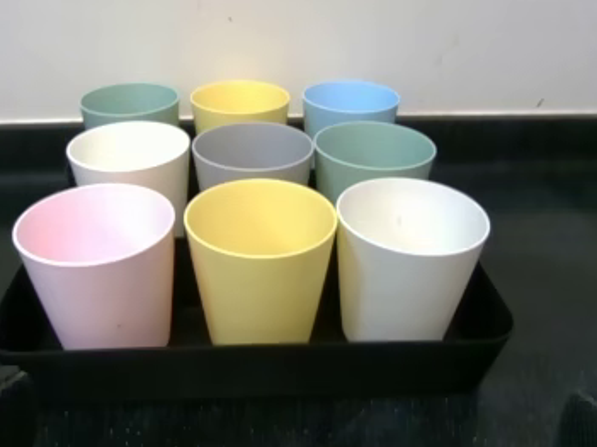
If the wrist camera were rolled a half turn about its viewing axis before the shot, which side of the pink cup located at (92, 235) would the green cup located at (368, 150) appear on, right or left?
left
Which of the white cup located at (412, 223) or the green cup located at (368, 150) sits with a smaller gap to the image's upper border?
the green cup
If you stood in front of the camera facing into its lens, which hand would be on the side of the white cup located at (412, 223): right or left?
left
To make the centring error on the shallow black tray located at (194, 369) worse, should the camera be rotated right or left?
right
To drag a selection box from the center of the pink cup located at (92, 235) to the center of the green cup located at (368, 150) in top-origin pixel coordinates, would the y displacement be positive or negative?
negative
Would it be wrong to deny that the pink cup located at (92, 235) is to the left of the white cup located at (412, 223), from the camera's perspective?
yes
